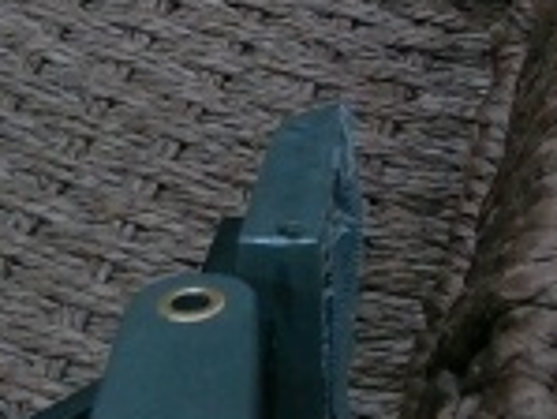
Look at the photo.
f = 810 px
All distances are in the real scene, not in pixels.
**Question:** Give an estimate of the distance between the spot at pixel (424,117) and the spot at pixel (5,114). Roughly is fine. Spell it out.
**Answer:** Twelve centimetres

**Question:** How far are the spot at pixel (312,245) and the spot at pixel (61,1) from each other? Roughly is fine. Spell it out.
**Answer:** Twenty centimetres

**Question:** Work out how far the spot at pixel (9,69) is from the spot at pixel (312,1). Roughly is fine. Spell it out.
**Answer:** Nine centimetres

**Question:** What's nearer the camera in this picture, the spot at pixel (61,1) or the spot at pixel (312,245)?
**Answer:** The spot at pixel (312,245)

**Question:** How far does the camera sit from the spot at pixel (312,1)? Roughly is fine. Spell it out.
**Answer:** Twenty-four centimetres

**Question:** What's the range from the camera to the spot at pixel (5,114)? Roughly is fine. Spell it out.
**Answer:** Twenty-three centimetres

